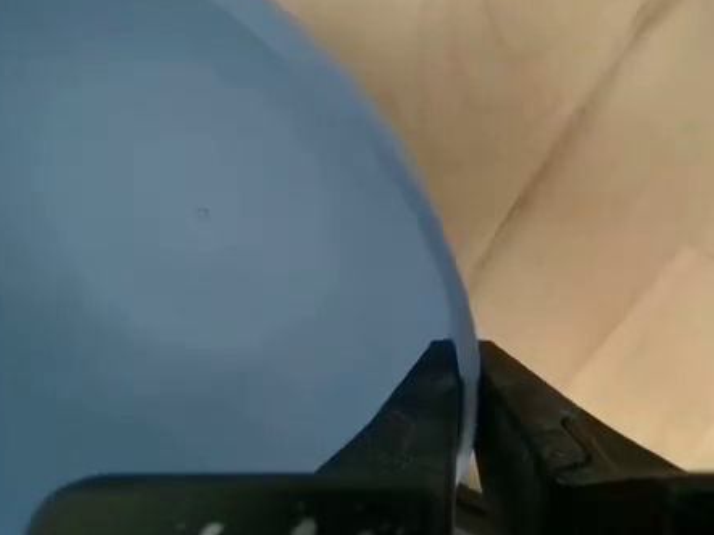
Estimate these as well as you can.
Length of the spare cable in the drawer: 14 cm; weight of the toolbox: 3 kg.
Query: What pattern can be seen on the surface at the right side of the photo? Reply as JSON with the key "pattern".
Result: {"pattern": "wood grain"}
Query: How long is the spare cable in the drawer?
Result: The spare cable in the drawer is 14 cm long.
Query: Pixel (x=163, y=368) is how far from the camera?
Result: The depth is 6.4 inches.
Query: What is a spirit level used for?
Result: A spirit level is used to check whether a surface is perfectly horizontal or vertical.
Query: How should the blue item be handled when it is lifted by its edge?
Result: Keep a firm grip on the rim and lift slowly so it doesn't tilt or slip.
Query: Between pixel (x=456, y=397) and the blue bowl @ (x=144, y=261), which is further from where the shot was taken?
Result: My answer is the blue bowl @ (x=144, y=261).
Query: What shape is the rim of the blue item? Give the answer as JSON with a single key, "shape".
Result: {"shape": "curved"}
